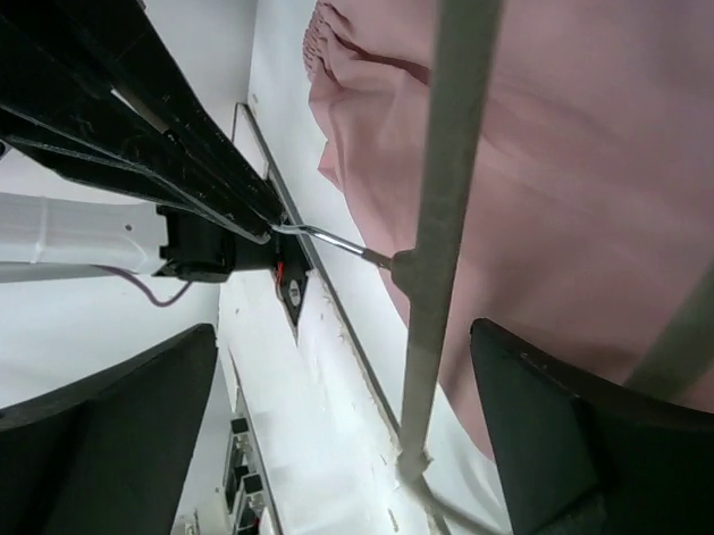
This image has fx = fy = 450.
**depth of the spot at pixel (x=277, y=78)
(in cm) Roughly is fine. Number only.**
54

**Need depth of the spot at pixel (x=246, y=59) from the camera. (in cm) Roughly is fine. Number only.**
67

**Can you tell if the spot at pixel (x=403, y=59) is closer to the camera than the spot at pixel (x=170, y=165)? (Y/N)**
N

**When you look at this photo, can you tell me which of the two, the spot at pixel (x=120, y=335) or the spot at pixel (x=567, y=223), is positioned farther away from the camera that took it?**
spot at pixel (x=120, y=335)

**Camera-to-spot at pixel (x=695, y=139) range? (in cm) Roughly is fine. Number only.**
12

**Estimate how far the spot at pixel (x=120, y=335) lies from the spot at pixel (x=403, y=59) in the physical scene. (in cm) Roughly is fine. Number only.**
94

